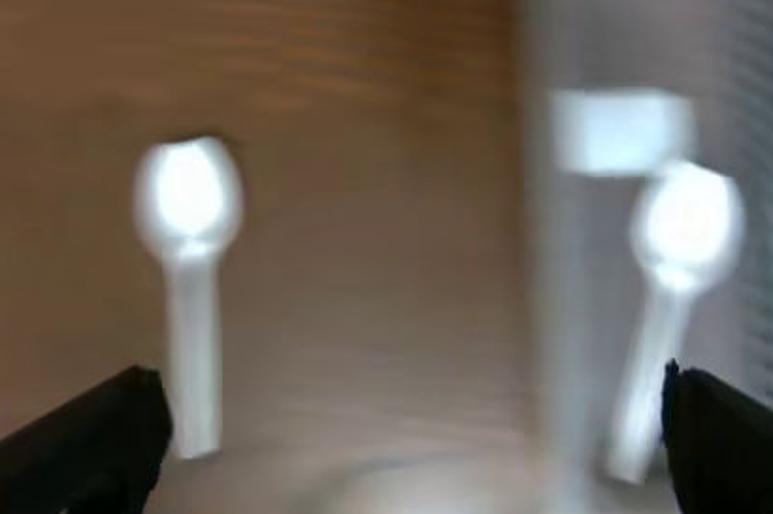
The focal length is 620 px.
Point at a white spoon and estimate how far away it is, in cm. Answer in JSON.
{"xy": [187, 185], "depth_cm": 34.1}
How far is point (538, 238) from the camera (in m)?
0.338
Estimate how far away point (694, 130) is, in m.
0.340
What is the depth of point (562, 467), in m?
0.325
